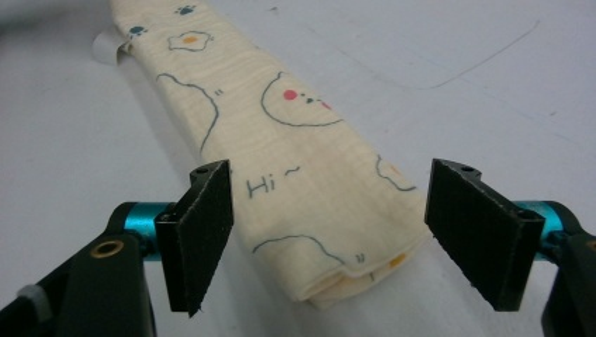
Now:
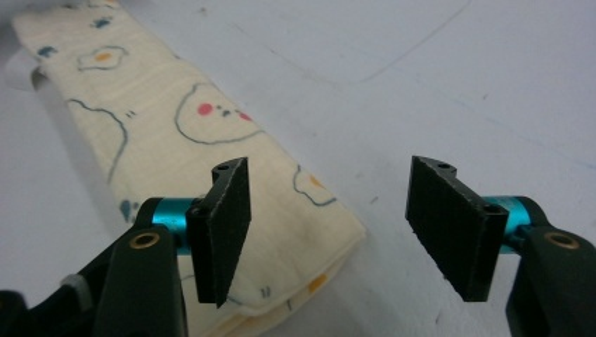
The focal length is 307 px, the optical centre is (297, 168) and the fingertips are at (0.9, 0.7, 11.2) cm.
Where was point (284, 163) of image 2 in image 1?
[367, 150]
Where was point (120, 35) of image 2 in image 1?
[203, 23]
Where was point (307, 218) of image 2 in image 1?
[391, 200]
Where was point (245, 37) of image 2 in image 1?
[316, 37]
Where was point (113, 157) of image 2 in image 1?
[206, 128]
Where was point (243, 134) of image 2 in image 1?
[327, 120]
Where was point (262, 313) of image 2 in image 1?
[356, 276]
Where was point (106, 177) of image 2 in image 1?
[199, 144]
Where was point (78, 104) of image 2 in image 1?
[169, 78]
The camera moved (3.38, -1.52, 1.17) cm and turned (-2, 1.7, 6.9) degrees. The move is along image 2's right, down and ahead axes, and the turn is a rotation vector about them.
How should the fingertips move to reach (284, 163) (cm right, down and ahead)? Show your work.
Match in image 1: (367, 150)
Lens distortion: small
With the camera's turn undone = (367, 150) rotated by (2, -1.7, -6.9) degrees = (354, 132)
Disparity in x = 354 − 284 = 70 px
Pixels from centre = 354 − 297 = 57 px
Depth = (focal length × move right − pixels from centre × move ahead) / disparity = (307 × 3.38 − 57 × 1.17) / 70 = (1037.66 − 66.69) / 70 = 970.97 / 70 = 13.9 cm
Right of the camera = (x − centre x) × depth / focal length = (284 − 297) × 13.9 / 307 = -0.6 cm
Down from the camera = (y − centre y) × depth / focal length = (163 − 168) × 13.9 / 307 = -0.2 cm
From the fingertips = (right, down, depth) − fingertips = (-0.6, -0.2, 13.9) − (0.9, 0.7, 11.2) = (-1.5, -0.9, 2.7) cm
Between the fingers? no
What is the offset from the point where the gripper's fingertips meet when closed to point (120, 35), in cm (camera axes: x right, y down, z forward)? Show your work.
Match in image 1: (203, 23)
Lens distortion: small
With the camera's turn undone = (203, 23) rotated by (2, -1.7, -6.9) degrees = (173, 21)
Disparity in x = 173 − 120 = 53 px
Pixels from centre = 173 − 297 = -124 px
Depth = (focal length × move right − pixels from centre × move ahead) / disparity = (307 × 3.38 − (-124) × 1.17) / 53 = (1037.66 − (-145.08)) / 53 = 1182.74 / 53 = 22.3 cm
Right of the camera = (x − centre x) × depth / focal length = (120 − 297) × 22.3 / 307 = -12.9 cm
Down from the camera = (y − centre y) × depth / focal length = (35 − 168) × 22.3 / 307 = -9.7 cm
From the fingertips = (right, down, depth) − fingertips = (-12.9, -9.7, 22.3) − (0.9, 0.7, 11.2) = (-13.8, -10.4, 11.1) cm
Between the fingers? no
